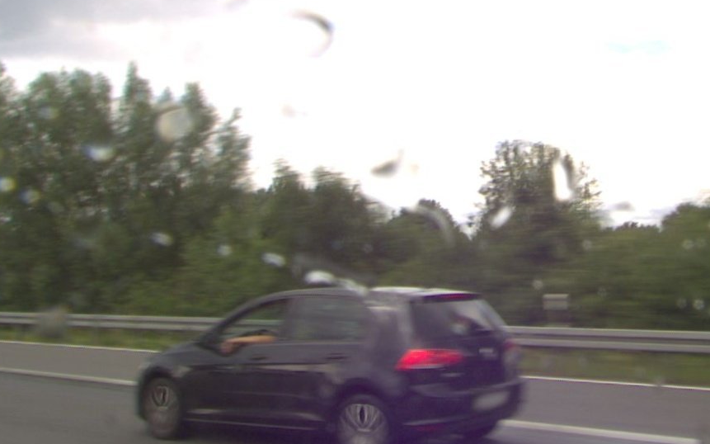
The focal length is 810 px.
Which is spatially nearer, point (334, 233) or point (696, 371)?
point (696, 371)

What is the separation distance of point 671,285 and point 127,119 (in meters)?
22.4

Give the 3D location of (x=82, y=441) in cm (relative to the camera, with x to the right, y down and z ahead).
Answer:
(-258, 206, 827)

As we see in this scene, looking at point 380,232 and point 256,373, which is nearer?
point 256,373

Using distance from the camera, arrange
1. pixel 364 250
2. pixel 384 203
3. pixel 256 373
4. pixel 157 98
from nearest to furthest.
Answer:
pixel 256 373, pixel 364 250, pixel 384 203, pixel 157 98

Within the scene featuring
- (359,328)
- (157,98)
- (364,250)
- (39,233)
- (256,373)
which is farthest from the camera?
(157,98)

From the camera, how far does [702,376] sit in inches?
466

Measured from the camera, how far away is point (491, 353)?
19.5 ft

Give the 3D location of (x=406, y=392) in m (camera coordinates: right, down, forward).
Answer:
(0.40, 1.26, 6.20)

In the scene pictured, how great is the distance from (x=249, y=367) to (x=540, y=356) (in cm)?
266

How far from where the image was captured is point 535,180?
1792 cm

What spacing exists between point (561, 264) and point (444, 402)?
1163 centimetres

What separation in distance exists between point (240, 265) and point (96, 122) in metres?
8.70

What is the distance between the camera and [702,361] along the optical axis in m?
12.0

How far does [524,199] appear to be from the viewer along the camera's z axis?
61.1 feet

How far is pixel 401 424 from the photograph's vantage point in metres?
6.27

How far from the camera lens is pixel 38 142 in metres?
30.6

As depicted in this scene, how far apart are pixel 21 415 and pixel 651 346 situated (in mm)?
8564

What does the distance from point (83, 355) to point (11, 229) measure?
1501cm

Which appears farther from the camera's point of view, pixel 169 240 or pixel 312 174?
pixel 169 240

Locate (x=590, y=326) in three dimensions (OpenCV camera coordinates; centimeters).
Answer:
(441, 188, 1470)

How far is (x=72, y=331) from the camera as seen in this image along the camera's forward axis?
85.0ft

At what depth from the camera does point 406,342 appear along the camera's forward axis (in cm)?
625
